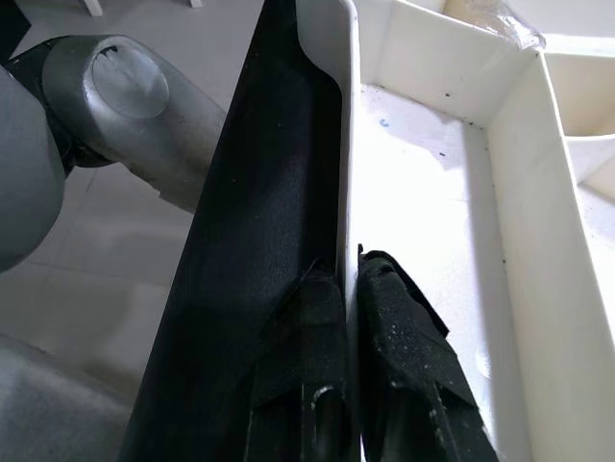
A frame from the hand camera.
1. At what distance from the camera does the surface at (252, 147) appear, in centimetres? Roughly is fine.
17 cm.
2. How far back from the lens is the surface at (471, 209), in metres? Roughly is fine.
0.17 m.
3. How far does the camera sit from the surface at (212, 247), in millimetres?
148 mm.
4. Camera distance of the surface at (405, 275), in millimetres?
84 mm.
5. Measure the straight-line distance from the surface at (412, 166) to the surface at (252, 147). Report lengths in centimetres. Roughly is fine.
7 cm.
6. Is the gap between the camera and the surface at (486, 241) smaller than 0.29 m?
Yes.
